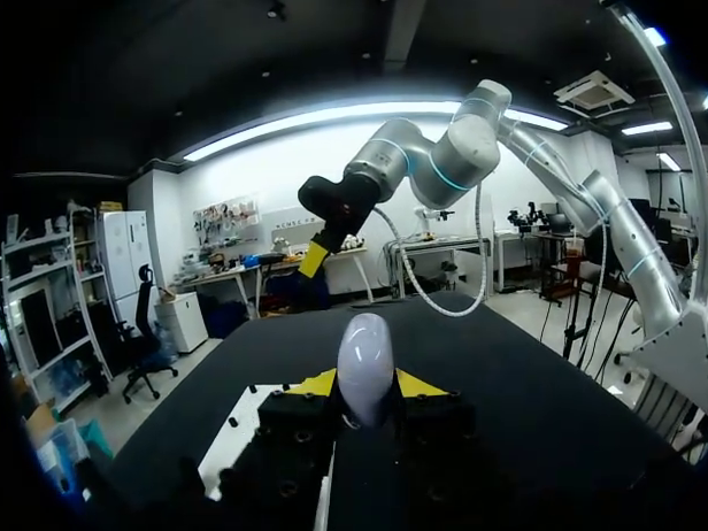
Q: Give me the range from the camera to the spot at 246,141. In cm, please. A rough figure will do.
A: The depth is 301 cm.
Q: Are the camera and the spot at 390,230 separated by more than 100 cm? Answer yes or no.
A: yes
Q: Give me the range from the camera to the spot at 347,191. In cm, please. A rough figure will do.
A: Looks like 35 cm.
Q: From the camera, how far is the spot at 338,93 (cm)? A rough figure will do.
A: About 246 cm.
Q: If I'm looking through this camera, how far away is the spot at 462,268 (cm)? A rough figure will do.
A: 316 cm from the camera.
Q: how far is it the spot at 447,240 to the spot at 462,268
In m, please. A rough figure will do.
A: I get 1.12 m.
